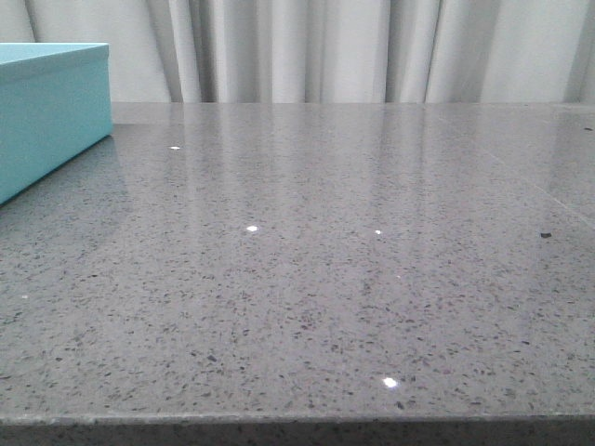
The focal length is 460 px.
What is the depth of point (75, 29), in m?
0.73
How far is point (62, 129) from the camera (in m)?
0.43
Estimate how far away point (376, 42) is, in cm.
71.2
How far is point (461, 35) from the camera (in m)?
0.72
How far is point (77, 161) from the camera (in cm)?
45.8
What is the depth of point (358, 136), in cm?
77.2
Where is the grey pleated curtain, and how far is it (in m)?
(164, 51), 0.788 m
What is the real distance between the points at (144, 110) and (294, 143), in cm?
25.3
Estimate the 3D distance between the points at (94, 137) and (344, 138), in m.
0.42
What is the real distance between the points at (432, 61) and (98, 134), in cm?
51.8
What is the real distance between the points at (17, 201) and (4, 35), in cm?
49.0
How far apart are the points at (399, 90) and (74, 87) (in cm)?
51.0
